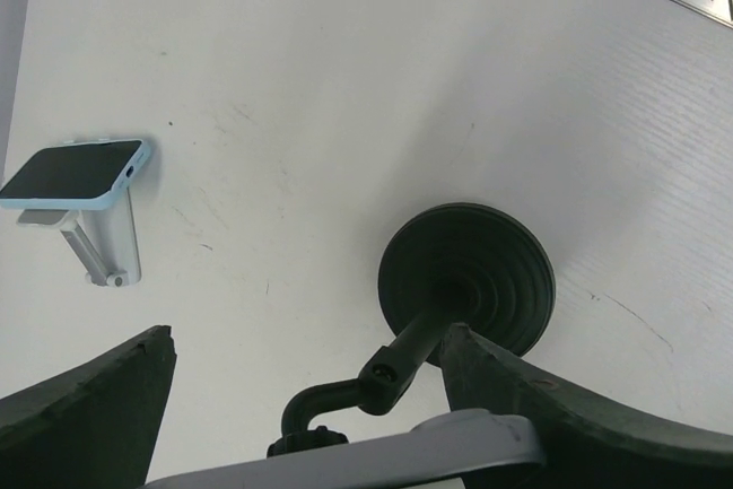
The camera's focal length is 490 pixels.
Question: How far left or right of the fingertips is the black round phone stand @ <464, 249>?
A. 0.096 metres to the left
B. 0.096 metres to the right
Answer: B

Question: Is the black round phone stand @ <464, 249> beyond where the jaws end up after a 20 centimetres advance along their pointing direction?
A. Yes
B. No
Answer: B

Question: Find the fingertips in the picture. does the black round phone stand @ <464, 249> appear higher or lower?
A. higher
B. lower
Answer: A

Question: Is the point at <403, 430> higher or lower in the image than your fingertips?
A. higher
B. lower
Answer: B

